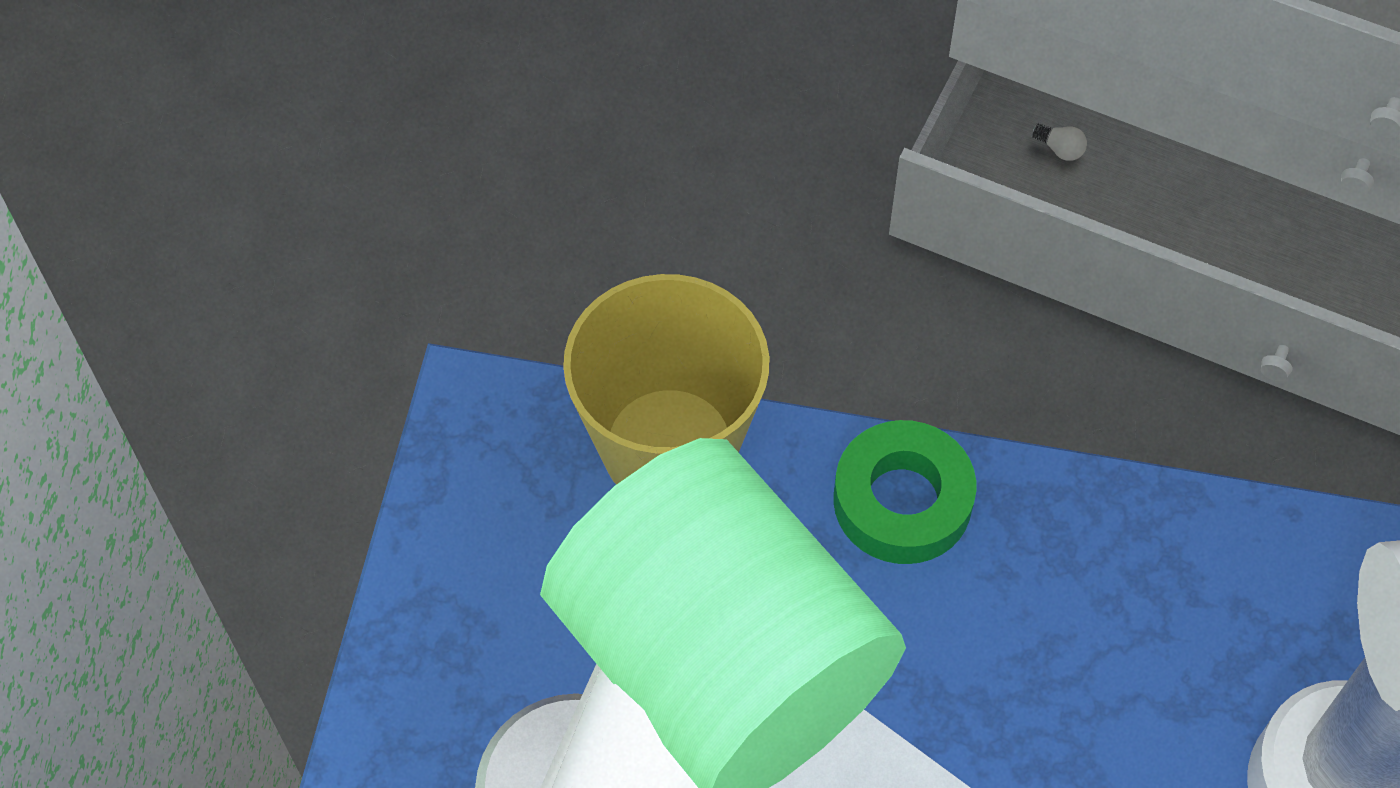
<question>need distance the surface at (1266,744) to the cup near (664,368)
Report lengths in cm. Answer in a sentence.</question>
<answer>The 3D distance between the surface at (1266,744) and the cup near (664,368) comes to 31.3 centimeters.</answer>
<question>Find the depth of the cup near (664,368). Report lengths in cm. Answer in a sentence.</question>
<answer>The estimated depth of the cup near (664,368) from the camera is 99.3 centimeters.</answer>
<question>Report the depth value at the surface at (1266,744). Report lengths in cm. Answer in a sentence.</question>
<answer>The estimated depth of the surface at (1266,744) from the camera is 89.3 centimeters.</answer>
<question>Estimate the camera's range to the surface at (846,744). Report lengths in cm. Answer in a sentence.</question>
<answer>In camera coordinates, the surface at (846,744) has a depth of 92.6 centimeters.</answer>
<question>Work out how far the surface at (1323,687) is from the surface at (1353,662). Report lengths in cm. Answer in a sentence.</question>
<answer>The direct distance between the surface at (1323,687) and the surface at (1353,662) works out to 4.9 centimeters.</answer>
<question>How far is the surface at (697,402) from where the picture was taken in cm? Answer in a sentence.</question>
<answer>Relative to the camera, the surface at (697,402) sits at a depth of 100.3 centimeters.</answer>
<question>how far apart the surface at (973,432) and the surface at (697,402)
Report lengths in cm. Answer in a sentence.</question>
<answer>In the real scene, the surface at (973,432) and the surface at (697,402) are separated by 99.4 centimeters, point to point.</answer>
